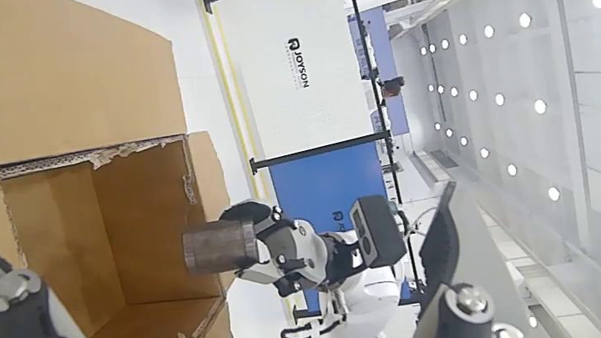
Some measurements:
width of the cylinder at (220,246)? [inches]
2.0 in

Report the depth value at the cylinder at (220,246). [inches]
14.8 in

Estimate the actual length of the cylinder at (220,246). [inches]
2.8 in

